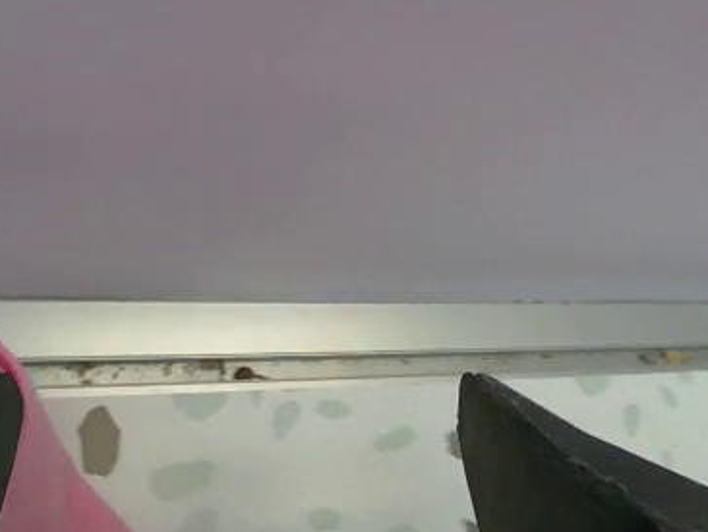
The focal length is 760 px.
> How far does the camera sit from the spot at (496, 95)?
~18.0 cm
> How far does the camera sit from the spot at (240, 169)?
~18.6 cm
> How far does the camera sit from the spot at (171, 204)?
~19.6 cm
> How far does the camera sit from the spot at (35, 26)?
~13.1 cm
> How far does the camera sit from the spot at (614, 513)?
~8.6 cm
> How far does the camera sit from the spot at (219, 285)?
~24.4 cm
